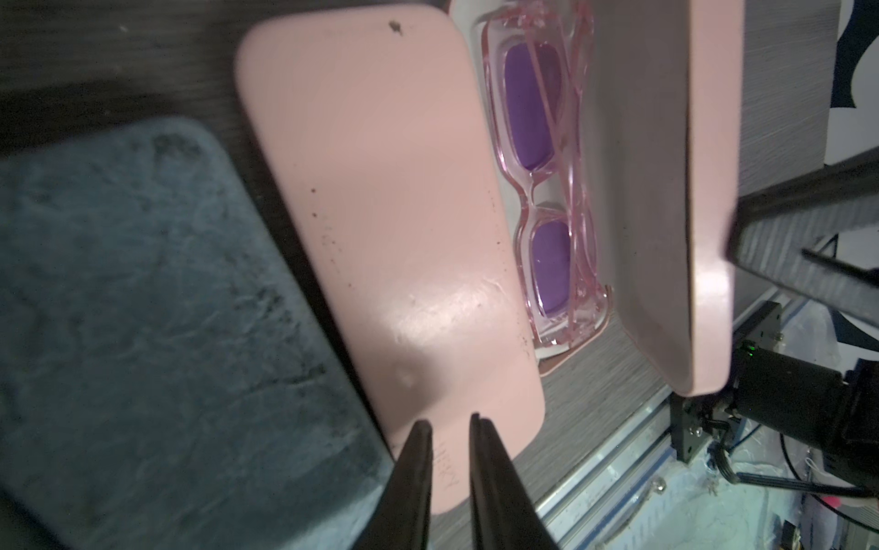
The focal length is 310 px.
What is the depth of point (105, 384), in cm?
6.2
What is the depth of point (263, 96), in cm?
7.2
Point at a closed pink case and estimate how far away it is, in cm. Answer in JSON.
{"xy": [380, 214], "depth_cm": 8.7}
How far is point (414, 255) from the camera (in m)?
0.09
